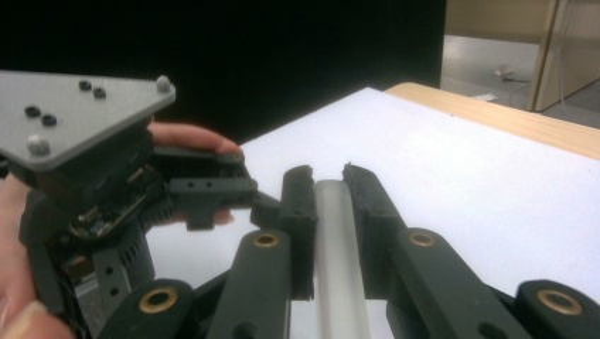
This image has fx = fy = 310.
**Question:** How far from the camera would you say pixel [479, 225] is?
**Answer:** The estimated depth of pixel [479, 225] from the camera is 28.7 cm.

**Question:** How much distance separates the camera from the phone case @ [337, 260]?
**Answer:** Along the camera's viewing axis, the phone case @ [337, 260] is 7.7 cm out.

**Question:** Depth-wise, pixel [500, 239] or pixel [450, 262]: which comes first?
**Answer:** In the comparison between pixel [500, 239] and pixel [450, 262], the closer to the camera is pixel [450, 262].

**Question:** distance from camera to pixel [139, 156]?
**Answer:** Pixel [139, 156] has a depth from the camera of 15.6 cm.

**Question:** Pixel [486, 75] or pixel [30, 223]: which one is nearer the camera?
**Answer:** Between pixel [486, 75] and pixel [30, 223], the one that comes first in depth is pixel [30, 223].

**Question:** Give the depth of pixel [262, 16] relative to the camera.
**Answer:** Pixel [262, 16] lies at roughly 89.2 cm from the camera.

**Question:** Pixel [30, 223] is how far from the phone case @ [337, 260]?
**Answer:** The 3D distance between the phone case @ [337, 260] and pixel [30, 223] comes to 13.9 cm.

